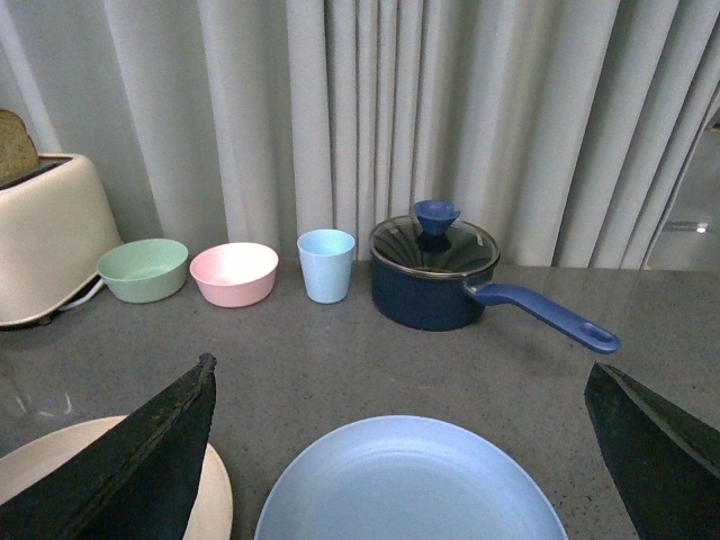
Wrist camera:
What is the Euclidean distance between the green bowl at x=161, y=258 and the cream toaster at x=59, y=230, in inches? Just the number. 5.5
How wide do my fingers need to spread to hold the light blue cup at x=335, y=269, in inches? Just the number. 2.5
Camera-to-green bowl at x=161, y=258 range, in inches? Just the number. 26.4
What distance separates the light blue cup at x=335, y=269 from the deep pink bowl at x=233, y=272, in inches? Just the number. 6.7
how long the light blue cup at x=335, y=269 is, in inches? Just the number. 4.1
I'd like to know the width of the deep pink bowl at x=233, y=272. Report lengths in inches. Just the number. 4.4
